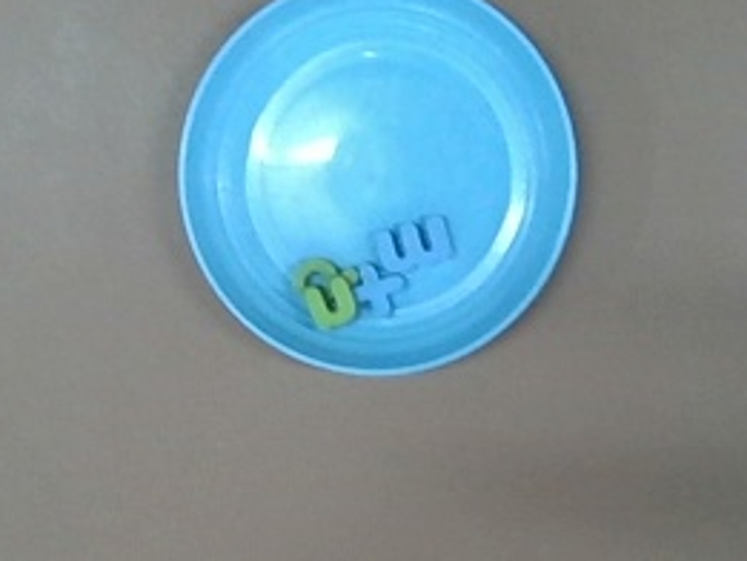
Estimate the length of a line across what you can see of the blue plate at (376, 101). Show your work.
Real size ≈ 20.0 cm
Edges: (178, 174), (576, 174)
Apparent size = 576 - 178 = 398 px
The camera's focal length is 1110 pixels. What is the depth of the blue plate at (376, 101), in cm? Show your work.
Depth = focal length × real size / apparent size = 1110 × 20.0 / 398 = 55.8 cm
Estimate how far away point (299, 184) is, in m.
0.580
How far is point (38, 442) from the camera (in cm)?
61.9
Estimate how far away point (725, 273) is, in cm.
58.1
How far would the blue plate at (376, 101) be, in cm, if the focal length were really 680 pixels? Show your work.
Depth = focal length × real size / apparent size = 680 × 20.0 / 398 = 34.2 cm
